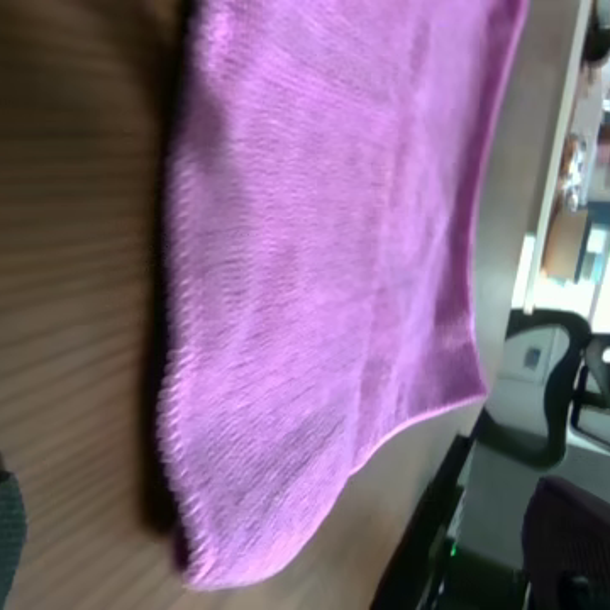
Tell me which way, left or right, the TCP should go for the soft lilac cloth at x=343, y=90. Right, I think.
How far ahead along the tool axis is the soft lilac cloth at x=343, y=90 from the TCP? About 11.6 cm, forward only.
